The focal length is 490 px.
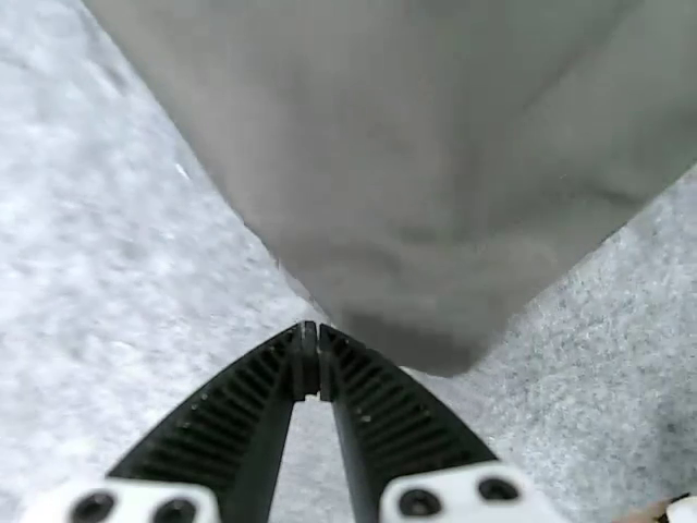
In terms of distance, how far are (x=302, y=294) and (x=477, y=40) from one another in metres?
0.099

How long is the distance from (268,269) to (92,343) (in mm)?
68

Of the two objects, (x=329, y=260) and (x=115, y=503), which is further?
(x=329, y=260)

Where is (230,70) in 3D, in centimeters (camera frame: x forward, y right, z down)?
(15.6, -3.3, -5.8)

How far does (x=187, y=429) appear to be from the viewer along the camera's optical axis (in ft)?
0.293

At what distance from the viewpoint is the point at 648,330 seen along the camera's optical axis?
18.3 cm

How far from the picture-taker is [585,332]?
18.3 centimetres

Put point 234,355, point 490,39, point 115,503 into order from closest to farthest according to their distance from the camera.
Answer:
point 115,503, point 490,39, point 234,355

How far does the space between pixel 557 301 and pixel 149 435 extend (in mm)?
147

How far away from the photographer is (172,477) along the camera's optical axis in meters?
0.079

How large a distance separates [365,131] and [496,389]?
0.108 m

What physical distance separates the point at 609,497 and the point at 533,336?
0.074 meters

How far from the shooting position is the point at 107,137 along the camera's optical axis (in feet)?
0.537

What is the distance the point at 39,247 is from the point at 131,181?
0.131ft

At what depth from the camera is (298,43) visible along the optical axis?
153mm

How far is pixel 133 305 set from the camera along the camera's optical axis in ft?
0.577

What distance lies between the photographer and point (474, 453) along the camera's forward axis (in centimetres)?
8.3

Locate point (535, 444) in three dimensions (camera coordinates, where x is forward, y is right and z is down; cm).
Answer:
(19.2, 7.7, 7.3)

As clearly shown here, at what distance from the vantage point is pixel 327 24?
0.150m

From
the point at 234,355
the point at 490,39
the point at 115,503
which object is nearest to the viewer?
the point at 115,503

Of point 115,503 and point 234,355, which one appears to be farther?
point 234,355

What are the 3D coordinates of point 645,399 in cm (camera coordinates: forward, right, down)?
(18.9, 11.8, 5.5)
